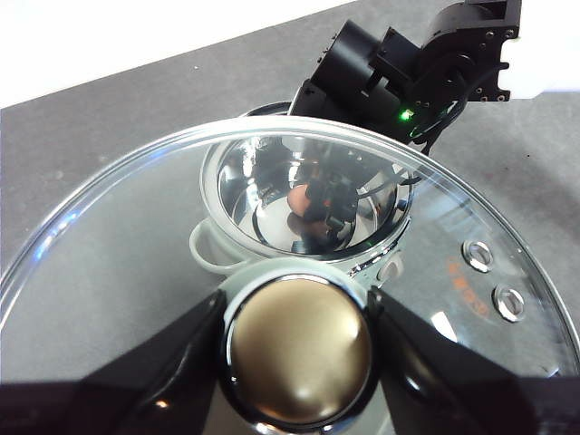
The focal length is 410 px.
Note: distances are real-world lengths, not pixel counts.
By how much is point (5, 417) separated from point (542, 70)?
1.044 ft

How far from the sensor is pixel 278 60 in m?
0.80

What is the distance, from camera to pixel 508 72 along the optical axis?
273 millimetres

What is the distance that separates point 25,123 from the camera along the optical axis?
685mm

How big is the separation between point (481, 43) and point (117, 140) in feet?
1.88

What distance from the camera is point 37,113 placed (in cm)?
69.9

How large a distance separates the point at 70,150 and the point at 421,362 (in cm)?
69.5

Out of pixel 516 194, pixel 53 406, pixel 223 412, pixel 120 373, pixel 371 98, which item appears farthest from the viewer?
pixel 516 194

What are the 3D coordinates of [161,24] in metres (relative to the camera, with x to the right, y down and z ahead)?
(-0.243, -0.349, 0.744)

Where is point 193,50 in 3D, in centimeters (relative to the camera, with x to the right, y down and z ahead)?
(-20.3, -33.0, 81.4)

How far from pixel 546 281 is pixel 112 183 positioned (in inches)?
7.26

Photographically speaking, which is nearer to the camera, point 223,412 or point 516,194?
point 223,412

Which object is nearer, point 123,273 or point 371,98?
point 371,98

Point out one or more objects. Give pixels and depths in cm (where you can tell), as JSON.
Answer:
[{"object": "lid", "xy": [136, 264], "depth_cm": 53.3}, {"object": "open pot", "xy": [304, 203]}]

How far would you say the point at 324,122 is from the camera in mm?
191

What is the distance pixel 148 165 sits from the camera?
17.7cm

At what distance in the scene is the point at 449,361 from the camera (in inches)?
3.33

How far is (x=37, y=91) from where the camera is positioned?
0.71 metres
